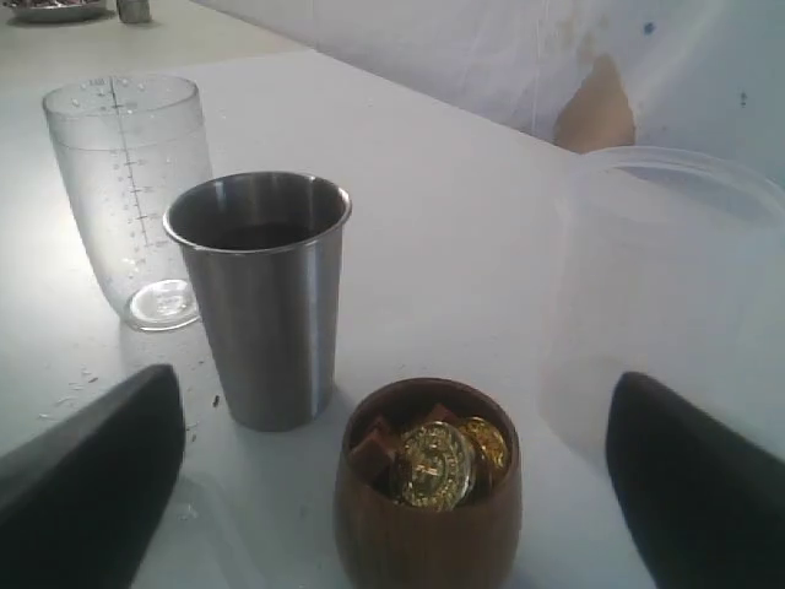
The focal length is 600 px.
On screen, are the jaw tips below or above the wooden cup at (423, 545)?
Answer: above
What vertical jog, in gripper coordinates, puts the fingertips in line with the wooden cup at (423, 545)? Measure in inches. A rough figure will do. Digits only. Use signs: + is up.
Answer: -3
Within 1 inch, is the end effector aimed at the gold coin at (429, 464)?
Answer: no
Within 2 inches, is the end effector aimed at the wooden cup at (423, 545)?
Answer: no
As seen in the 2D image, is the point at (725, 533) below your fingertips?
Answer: yes
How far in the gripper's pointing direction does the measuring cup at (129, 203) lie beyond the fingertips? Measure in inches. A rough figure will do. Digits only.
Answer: 10
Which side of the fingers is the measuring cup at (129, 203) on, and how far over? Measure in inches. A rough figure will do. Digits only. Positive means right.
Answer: -6
